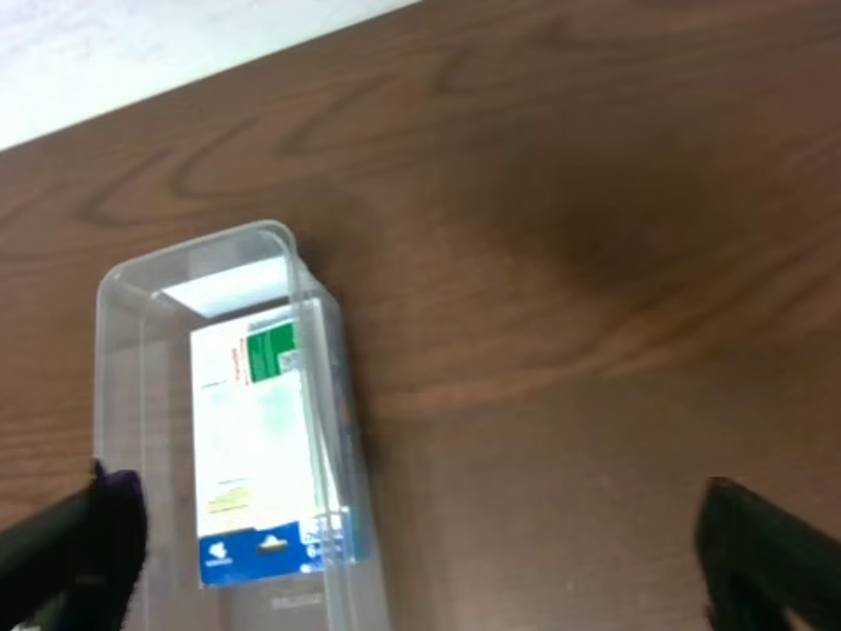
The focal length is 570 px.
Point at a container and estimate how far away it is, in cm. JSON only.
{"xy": [244, 467], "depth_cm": 35.6}
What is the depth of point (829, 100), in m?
0.376
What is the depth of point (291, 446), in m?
0.346
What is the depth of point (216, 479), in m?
0.361
